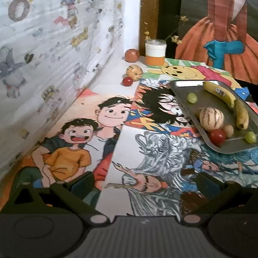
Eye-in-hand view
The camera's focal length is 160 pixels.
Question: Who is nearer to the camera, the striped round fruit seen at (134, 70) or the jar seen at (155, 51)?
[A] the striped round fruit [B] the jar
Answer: [A]

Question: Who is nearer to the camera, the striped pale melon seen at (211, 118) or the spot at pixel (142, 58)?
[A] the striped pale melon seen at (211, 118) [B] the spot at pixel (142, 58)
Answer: [A]

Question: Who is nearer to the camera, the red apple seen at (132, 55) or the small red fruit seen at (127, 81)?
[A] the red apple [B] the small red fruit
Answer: [B]

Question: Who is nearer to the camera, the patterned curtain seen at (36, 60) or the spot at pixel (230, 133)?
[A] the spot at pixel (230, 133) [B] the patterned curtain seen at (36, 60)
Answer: [B]

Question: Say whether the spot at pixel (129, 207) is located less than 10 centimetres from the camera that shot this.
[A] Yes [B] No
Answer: [B]

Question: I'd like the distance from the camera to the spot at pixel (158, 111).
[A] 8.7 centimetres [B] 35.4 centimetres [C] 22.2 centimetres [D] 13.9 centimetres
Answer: [B]

